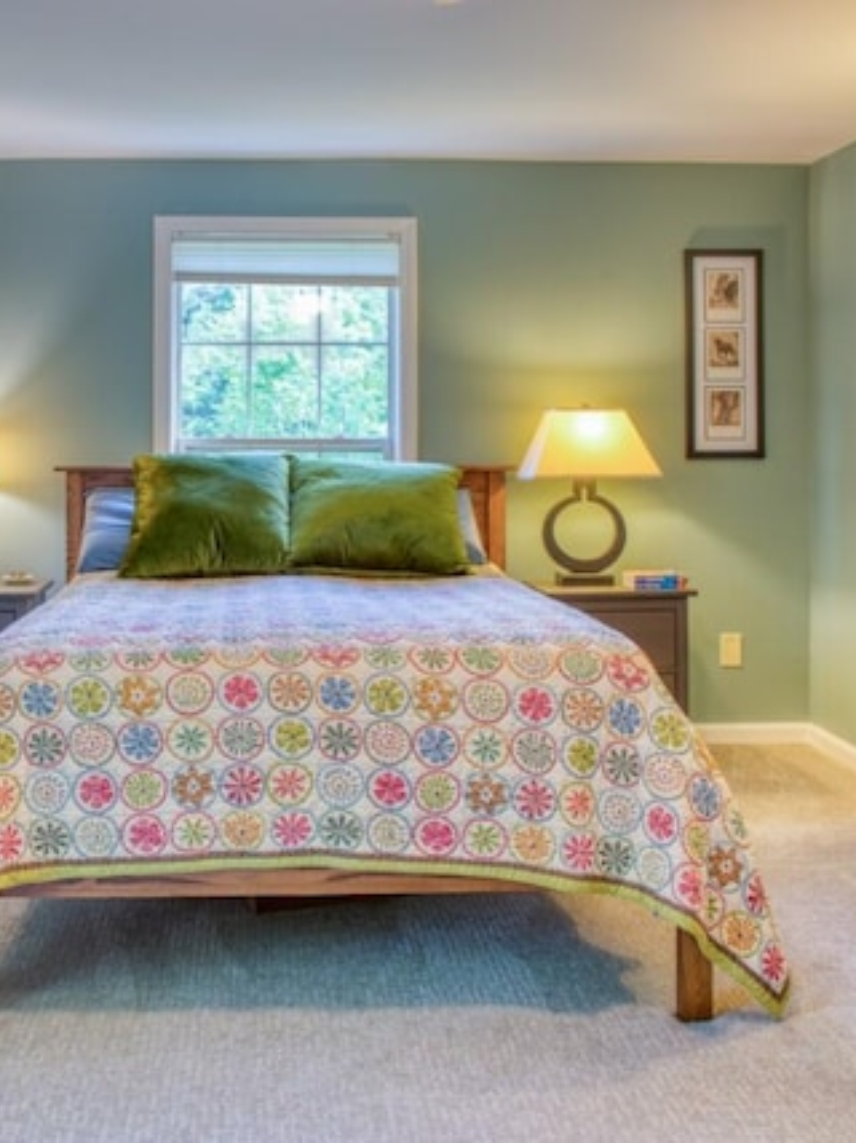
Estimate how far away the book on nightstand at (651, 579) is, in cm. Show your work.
Edge pixels: (622, 580), (687, 580)
True size: about 22.9 cm
Size in pixels = 687 - 622 = 65 px
Focal length: about 1100 px
Depth = focal length * true size / size in pixels = 1100 * 22.9 / 65 = 387.5 cm
